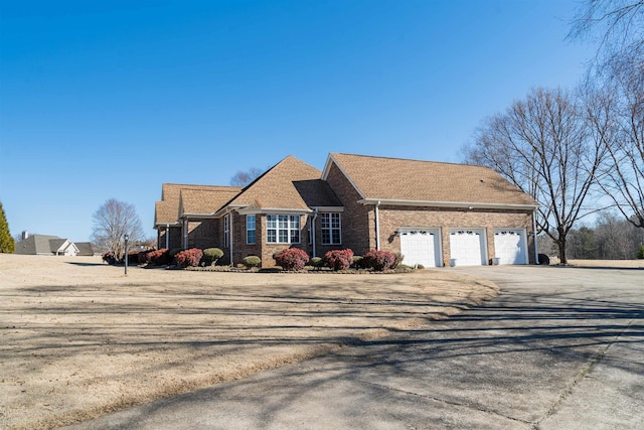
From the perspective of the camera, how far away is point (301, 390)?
15.0 ft

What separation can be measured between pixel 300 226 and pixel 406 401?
18.2 m

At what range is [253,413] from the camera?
3908mm

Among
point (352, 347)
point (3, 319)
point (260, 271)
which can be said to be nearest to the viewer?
point (352, 347)

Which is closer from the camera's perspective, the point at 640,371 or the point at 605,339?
the point at 640,371

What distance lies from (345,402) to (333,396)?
0.22m

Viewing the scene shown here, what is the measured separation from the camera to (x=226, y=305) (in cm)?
980

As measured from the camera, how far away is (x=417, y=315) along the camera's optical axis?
8906 millimetres

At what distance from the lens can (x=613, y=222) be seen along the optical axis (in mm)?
69562

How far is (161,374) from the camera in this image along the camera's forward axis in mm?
5051

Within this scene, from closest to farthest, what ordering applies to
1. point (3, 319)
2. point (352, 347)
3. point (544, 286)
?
point (352, 347), point (3, 319), point (544, 286)

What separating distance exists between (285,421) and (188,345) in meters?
3.10

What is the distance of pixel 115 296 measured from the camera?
11141 mm

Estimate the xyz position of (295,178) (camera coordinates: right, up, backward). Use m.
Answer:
(-1.69, 2.29, -25.70)

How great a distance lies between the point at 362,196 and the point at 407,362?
15.9 metres

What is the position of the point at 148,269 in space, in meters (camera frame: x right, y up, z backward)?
(-10.28, -3.22, -24.06)

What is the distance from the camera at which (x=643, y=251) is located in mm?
34594

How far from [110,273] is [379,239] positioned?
13603mm

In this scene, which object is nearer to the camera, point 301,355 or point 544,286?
point 301,355

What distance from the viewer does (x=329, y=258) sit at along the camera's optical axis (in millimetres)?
19547

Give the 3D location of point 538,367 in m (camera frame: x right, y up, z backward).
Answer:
(2.86, -2.00, -5.35)

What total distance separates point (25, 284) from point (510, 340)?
51.0 ft

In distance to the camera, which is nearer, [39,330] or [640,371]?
[640,371]
